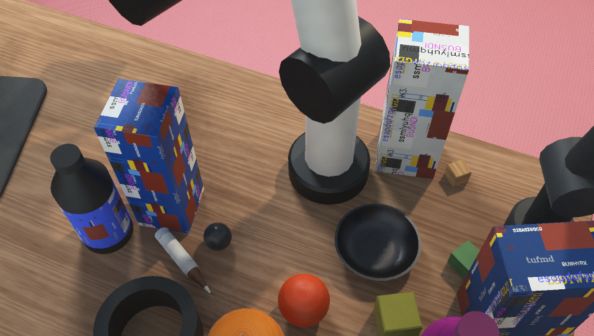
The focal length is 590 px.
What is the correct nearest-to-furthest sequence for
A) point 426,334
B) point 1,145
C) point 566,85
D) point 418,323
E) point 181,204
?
point 426,334, point 418,323, point 181,204, point 1,145, point 566,85

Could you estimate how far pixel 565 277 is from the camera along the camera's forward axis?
51.2cm

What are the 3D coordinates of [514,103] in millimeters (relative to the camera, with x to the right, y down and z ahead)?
(667, -199, 1804)

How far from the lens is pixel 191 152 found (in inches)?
26.69

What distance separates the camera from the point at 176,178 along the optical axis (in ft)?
2.096

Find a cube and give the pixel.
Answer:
[397, 315]

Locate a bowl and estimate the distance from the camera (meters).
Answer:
(377, 242), 0.706 meters

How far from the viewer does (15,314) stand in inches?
26.06

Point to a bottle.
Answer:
[90, 200]

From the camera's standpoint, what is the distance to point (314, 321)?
0.621m

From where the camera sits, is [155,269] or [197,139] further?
[197,139]

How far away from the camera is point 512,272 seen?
0.515 meters

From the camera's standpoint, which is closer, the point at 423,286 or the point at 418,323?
the point at 418,323

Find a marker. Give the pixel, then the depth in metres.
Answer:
(181, 257), 0.682 metres

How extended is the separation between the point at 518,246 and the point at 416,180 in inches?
9.53

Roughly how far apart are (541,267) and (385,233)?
22.3cm

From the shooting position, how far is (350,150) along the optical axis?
2.286 feet

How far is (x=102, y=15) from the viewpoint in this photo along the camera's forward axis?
2.047 meters

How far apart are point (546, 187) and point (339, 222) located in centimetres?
23.1

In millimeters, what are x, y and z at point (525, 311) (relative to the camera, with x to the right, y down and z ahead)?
(211, 133, 544)

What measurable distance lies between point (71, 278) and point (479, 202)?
1.653 ft
